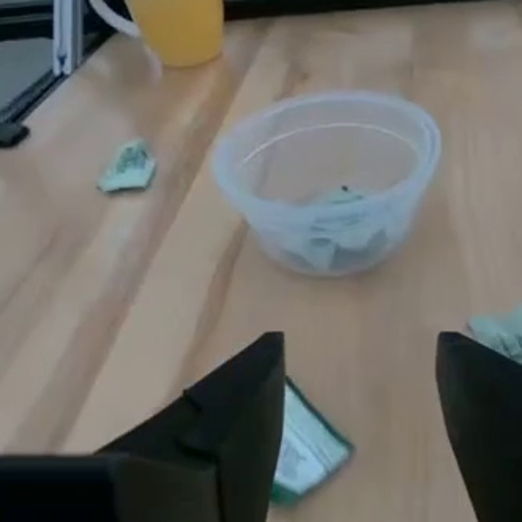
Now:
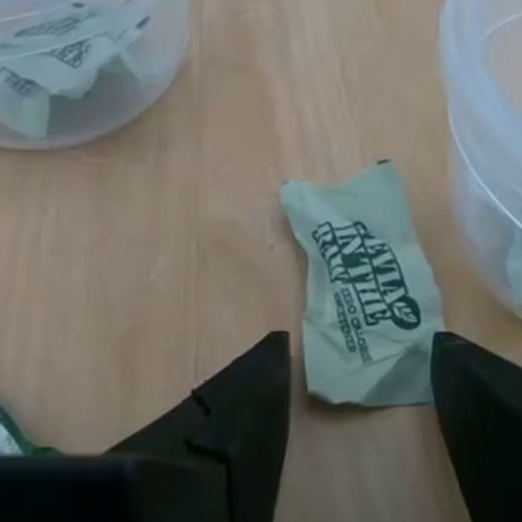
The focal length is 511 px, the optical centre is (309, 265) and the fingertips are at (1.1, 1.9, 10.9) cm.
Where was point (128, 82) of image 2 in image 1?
[382, 240]
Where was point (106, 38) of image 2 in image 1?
[379, 221]
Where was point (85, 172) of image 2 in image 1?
[351, 291]
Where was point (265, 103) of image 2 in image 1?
[459, 255]
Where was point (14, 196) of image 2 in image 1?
[311, 302]
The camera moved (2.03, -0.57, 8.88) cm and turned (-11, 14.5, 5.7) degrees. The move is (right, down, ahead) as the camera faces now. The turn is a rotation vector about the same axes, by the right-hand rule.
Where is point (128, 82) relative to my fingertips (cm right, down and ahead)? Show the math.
Same point in image 1: (382, 240)
Lens distortion: small
Corrected for the turn = (382, 240) rotated by (11, -14.5, -5.7) degrees = (244, 139)
Disparity in x = 244 - 128 = 116 px
Pixels from centre = 244 - 309 = -65 px
Depth = (focal length × move right - pixels from centre × move ahead) / disparity = (511 × 2.03 - (-65) × 8.88) / 116 = (1037.33 - (-577.2)) / 116 = 1614.53 / 116 = 13.9 cm
Right of the camera = (x - centre x) × depth / focal length = (128 - 309) × 13.9 / 511 = -4.9 cm
Down from the camera = (y - centre y) × depth / focal length = (82 - 265) × 13.9 / 511 = -5.0 cm
Offset = (right, down, depth) - fingertips = (-4.9, -5.0, 13.9) - (1.1, 1.9, 10.9) = (-6.0, -6.9, 3.0) cm
Between the fingers? no
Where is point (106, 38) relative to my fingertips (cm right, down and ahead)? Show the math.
Same point in image 1: (379, 221)
Lens distortion: small
Corrected for the turn = (379, 221) rotated by (11, -14.5, -5.7) degrees = (239, 119)
Disparity in x = 239 - 106 = 133 px
Pixels from centre = 239 - 309 = -70 px
Depth = (focal length × move right - pixels from centre × move ahead) / disparity = (511 × 2.03 - (-70) × 8.88) / 133 = (1037.33 - (-621.6)) / 133 = 1658.93 / 133 = 12.5 cm
Right of the camera = (x - centre x) × depth / focal length = (106 - 309) × 12.5 / 511 = -5.0 cm
Down from the camera = (y - centre y) × depth / focal length = (38 - 265) × 12.5 / 511 = -5.6 cm
Offset = (right, down, depth) - fingertips = (-5.0, -5.6, 12.5) - (1.1, 1.9, 10.9) = (-6.1, -7.5, 1.6) cm
Between the fingers? no
